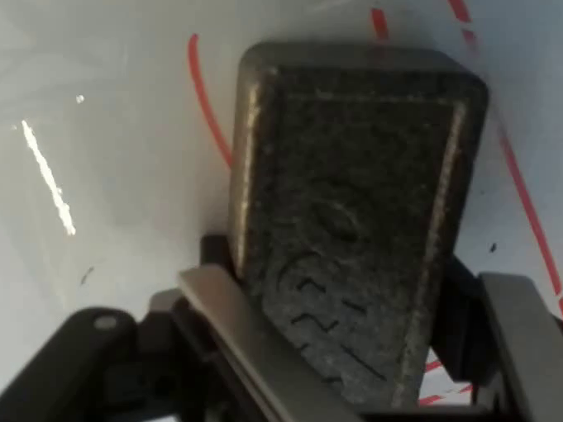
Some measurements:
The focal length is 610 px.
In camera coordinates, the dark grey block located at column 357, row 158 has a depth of 13 centimetres.
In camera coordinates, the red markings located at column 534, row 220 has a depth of 18 centimetres.
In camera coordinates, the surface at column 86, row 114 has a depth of 14 centimetres.
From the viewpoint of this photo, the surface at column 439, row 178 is 14 centimetres away.
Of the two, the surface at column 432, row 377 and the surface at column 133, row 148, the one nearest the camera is the surface at column 133, row 148.
